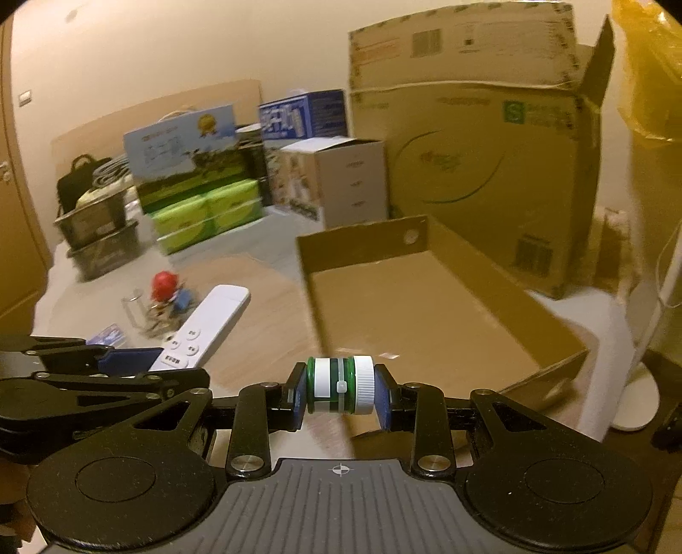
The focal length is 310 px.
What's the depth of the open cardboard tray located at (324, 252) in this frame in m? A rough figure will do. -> 0.47
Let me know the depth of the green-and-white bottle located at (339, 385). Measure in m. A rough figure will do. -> 0.12
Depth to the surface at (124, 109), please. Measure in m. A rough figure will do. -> 1.23
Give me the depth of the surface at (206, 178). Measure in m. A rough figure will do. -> 0.67
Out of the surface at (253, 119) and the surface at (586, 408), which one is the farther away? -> surface at (253, 119)
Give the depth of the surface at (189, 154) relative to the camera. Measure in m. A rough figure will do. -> 0.62
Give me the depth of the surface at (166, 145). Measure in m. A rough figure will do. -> 0.58
